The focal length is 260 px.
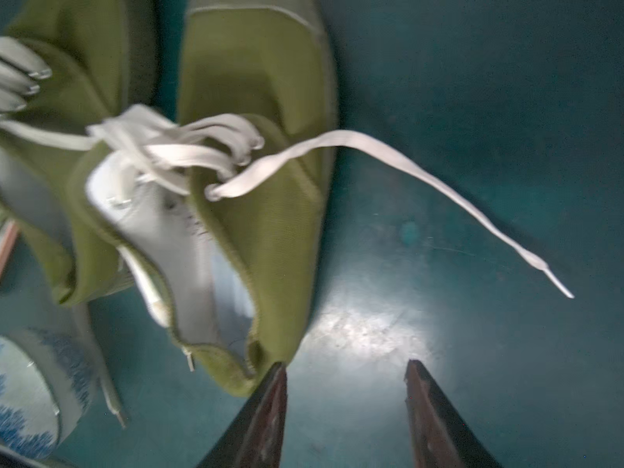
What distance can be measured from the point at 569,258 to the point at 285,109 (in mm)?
197

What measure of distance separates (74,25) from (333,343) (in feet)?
0.907

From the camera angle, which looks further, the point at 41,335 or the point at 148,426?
the point at 148,426

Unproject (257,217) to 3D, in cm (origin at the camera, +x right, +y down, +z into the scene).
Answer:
(-3.0, -0.9, 15.3)

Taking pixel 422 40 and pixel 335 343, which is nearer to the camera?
pixel 422 40

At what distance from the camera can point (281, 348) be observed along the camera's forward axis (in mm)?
179

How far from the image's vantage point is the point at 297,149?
0.147m

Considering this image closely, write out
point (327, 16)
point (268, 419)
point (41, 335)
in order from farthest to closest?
point (41, 335), point (327, 16), point (268, 419)

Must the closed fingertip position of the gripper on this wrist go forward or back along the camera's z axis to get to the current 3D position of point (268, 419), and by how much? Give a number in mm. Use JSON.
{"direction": "back", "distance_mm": 22}

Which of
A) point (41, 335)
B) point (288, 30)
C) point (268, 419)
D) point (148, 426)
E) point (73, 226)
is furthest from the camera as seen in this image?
point (148, 426)

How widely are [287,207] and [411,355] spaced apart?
0.469 feet

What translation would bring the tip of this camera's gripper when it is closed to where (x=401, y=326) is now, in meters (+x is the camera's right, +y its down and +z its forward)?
(0.055, 0.016, 0.102)

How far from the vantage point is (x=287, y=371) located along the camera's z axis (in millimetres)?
239

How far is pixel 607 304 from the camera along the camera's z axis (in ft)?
0.487

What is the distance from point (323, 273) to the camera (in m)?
0.211

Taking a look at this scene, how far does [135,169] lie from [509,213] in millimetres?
219

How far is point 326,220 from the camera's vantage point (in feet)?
0.669

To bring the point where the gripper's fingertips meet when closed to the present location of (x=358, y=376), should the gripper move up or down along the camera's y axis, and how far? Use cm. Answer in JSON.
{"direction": "down", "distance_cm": 6.0}

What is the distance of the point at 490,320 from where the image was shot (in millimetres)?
174

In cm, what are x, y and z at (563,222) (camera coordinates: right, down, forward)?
(15.9, -0.7, 15.0)

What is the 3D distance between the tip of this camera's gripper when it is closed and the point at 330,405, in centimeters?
16.1

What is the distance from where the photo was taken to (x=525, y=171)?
0.503 ft

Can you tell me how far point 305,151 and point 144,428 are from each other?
349 millimetres

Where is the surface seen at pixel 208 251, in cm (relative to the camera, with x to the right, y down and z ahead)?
(-7.3, 1.1, 19.5)

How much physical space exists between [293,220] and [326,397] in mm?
159

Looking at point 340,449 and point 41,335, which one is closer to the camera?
point 340,449

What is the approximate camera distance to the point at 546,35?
14.0 cm
